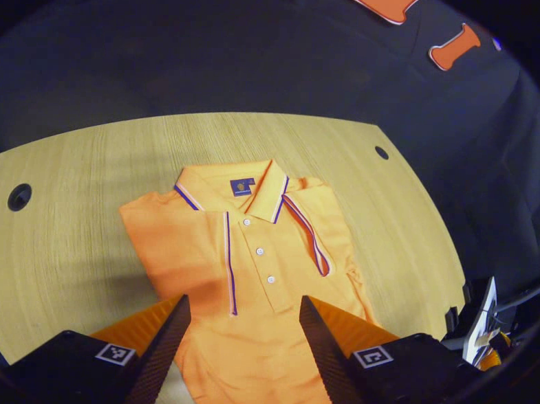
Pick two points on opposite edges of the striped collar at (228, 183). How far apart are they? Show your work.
Physical size ≈ 17.2 cm
Edges: (180, 176), (284, 193)
Size in the image = √((284 - 180)² + (193 - 176)²) = 105 px
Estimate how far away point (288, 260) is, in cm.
31.0
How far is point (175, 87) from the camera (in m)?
0.317
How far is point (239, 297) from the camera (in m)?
0.265
